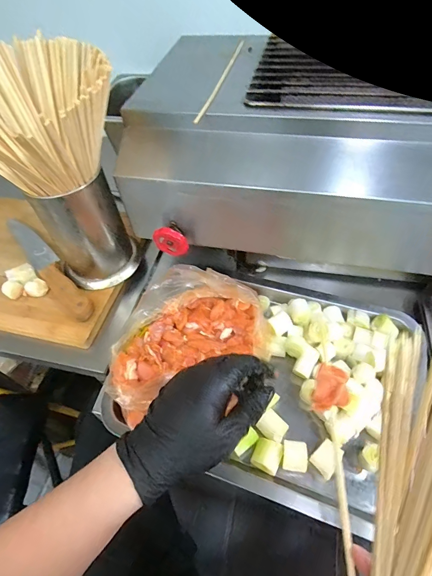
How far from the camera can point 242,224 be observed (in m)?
0.485

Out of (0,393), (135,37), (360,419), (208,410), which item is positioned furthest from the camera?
(135,37)

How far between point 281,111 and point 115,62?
38.18 inches

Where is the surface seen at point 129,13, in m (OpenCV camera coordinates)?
(-0.261, -0.831, 1.016)

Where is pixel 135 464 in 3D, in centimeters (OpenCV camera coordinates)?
(-6.6, 14.3, 27.4)

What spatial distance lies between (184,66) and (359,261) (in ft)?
1.206

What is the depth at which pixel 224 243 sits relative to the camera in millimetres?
478

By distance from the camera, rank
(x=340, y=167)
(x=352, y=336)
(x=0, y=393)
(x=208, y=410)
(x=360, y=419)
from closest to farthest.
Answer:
(x=208, y=410) → (x=360, y=419) → (x=352, y=336) → (x=340, y=167) → (x=0, y=393)

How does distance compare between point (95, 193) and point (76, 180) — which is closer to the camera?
point (76, 180)

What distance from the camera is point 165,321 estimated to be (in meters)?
0.453

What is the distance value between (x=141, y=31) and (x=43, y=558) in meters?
1.299

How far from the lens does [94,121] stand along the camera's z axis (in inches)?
13.04

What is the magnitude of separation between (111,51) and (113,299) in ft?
3.082

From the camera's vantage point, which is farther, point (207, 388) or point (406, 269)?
point (406, 269)

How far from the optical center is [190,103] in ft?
1.339

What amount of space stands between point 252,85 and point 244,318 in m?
0.281

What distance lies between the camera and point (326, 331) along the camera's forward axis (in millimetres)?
429

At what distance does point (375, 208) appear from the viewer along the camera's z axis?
49.6 cm

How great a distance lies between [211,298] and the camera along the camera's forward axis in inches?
18.65

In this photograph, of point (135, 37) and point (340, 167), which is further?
point (135, 37)

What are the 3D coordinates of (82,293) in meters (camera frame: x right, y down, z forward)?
(-0.191, 0.008, 0.483)

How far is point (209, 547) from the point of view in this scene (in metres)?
0.870

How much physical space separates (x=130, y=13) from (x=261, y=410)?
1.220 m
